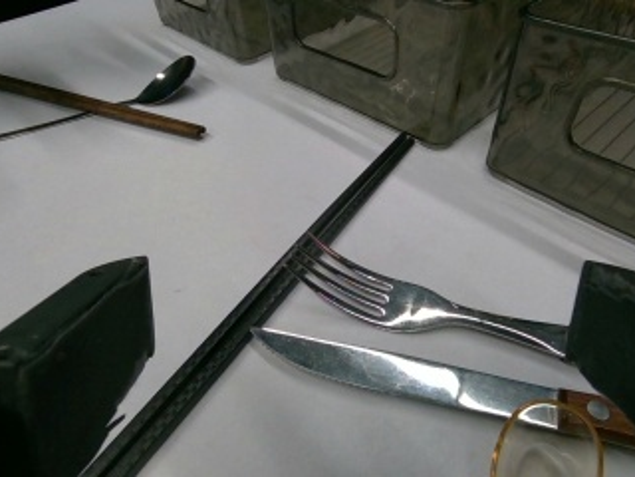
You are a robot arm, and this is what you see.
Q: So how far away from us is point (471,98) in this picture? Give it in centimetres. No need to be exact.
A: 23 centimetres.
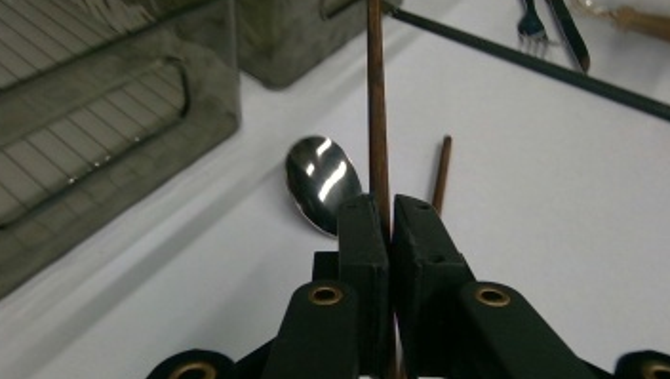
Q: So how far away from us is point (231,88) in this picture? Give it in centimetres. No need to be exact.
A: 20 centimetres.
